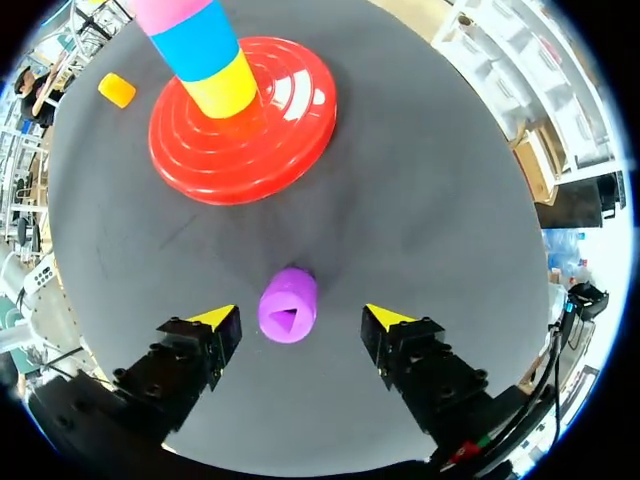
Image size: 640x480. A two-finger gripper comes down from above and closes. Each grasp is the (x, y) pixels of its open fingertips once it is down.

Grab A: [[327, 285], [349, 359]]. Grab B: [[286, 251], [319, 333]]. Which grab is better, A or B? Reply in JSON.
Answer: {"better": "B", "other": "slips"}

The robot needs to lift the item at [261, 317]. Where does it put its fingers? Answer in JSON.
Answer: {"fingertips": [[253, 284], [330, 308]]}

